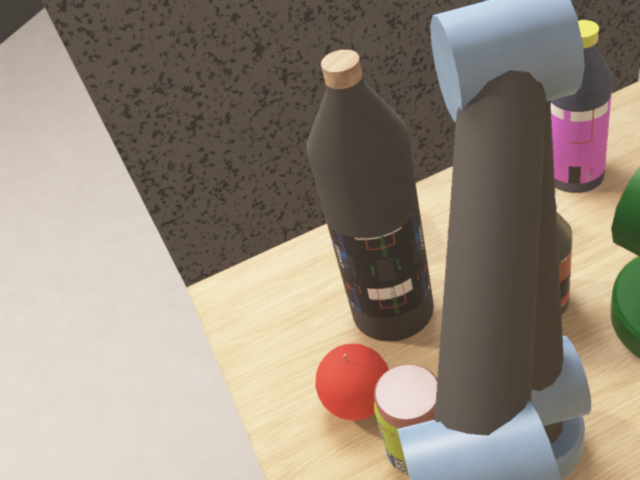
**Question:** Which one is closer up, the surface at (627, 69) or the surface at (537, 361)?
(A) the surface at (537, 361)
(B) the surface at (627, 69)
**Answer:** (A) the surface at (537, 361)

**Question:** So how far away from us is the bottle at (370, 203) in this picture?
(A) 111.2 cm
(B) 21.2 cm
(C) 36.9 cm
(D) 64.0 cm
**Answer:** (D) 64.0 cm

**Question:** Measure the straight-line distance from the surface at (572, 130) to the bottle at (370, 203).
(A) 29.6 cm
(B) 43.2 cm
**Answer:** (A) 29.6 cm

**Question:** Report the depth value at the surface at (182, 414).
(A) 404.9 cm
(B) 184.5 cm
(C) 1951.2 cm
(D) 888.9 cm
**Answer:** (B) 184.5 cm

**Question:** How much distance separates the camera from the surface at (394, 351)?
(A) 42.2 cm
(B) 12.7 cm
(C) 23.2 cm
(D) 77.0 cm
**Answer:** (D) 77.0 cm

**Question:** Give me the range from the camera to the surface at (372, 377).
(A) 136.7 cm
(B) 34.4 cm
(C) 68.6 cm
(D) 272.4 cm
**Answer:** (C) 68.6 cm

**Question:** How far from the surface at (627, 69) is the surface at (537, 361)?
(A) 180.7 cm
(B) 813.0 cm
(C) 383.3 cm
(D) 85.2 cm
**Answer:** (D) 85.2 cm

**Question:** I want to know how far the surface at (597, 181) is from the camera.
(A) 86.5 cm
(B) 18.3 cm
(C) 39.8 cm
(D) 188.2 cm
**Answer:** (A) 86.5 cm

